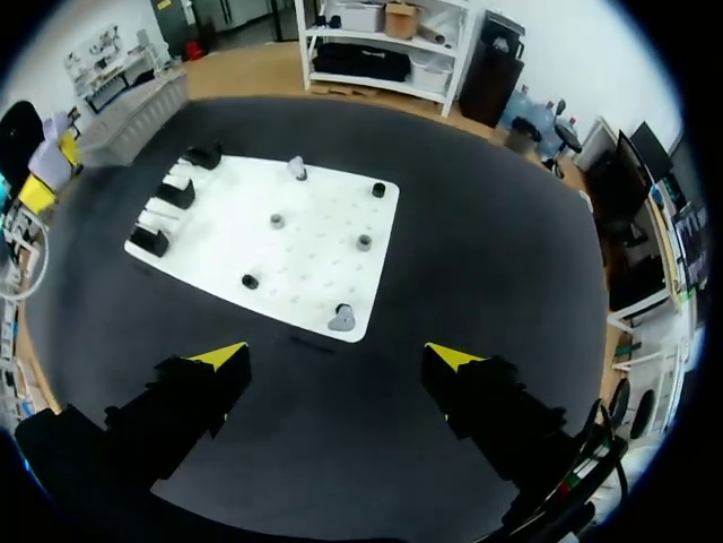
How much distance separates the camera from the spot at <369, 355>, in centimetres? About 17.7 centimetres
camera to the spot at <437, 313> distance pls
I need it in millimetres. About 189 millimetres
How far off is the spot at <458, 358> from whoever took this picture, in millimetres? About 83 millimetres
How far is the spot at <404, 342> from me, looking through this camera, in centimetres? About 18.1 centimetres
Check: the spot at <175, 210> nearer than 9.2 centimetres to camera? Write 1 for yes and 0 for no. 0
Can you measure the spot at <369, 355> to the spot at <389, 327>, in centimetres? About 2.7 centimetres
